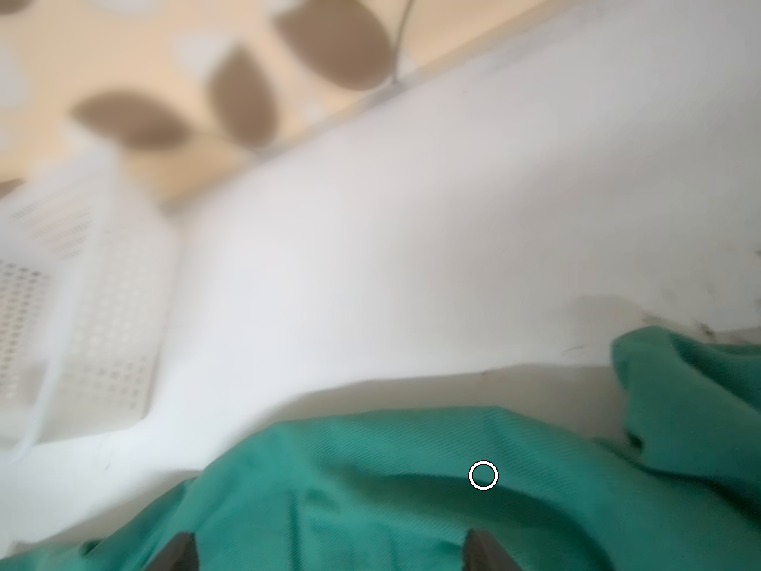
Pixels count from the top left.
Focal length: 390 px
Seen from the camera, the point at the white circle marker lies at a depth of 188 millimetres.
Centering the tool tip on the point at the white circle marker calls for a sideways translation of 77 millimetres to the right.
